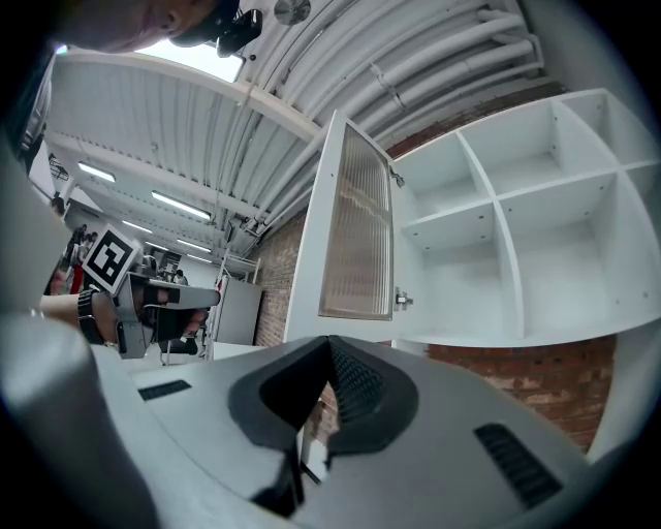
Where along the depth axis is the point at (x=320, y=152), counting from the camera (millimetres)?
Approximately 1321 mm.

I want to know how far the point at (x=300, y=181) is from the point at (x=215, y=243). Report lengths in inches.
Approximately 173.9 in.

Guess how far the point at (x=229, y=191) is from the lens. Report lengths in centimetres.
Approximately 224.4 cm.

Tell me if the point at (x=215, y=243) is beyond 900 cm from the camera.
No.

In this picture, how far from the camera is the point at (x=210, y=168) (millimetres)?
Approximately 1741 mm.

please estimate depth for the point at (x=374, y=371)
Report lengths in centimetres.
Approximately 6.4 cm.

